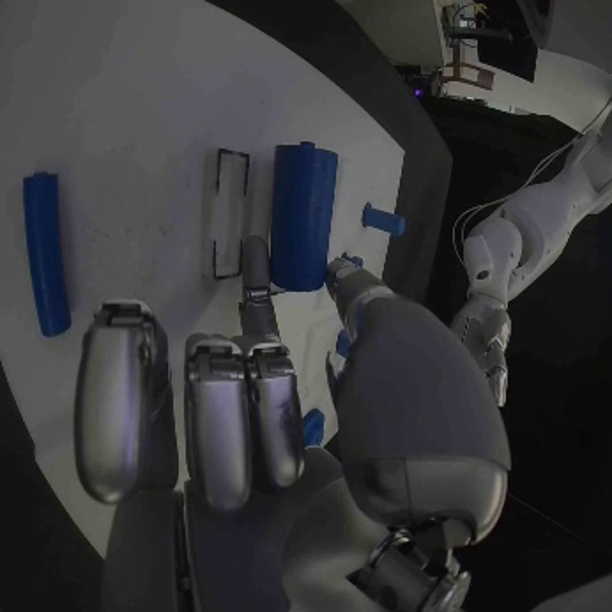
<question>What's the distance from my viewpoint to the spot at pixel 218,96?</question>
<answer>4.1 in.</answer>
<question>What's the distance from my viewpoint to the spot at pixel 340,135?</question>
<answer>7.2 in.</answer>
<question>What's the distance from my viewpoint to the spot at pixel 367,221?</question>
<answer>9.1 in.</answer>
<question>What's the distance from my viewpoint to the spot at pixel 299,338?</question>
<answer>8.7 in.</answer>
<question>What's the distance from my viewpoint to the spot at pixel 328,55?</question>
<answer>5.8 in.</answer>
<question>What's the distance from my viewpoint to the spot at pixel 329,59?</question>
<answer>5.9 in.</answer>
